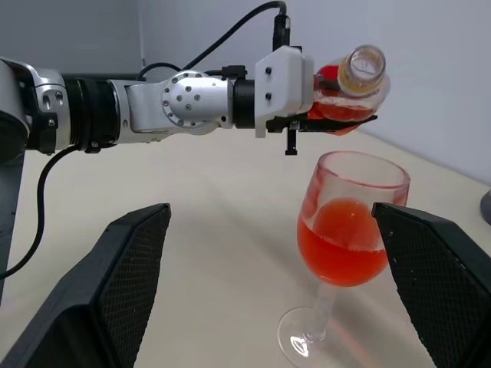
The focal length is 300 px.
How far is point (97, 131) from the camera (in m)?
0.27
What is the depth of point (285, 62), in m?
0.22
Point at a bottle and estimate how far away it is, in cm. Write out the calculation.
Pixel: (351, 86)
Edges: (314, 83), (389, 83)
Apparent size = 389 − 314 = 75 px
Actual size ≈ 5.6 cm
Distance = focal length × actual size / apparent size = 300 × 5.6 / 75 = 22.4 cm
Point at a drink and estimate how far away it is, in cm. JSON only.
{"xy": [340, 251], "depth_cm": 19.7}
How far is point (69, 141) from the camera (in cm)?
26.1
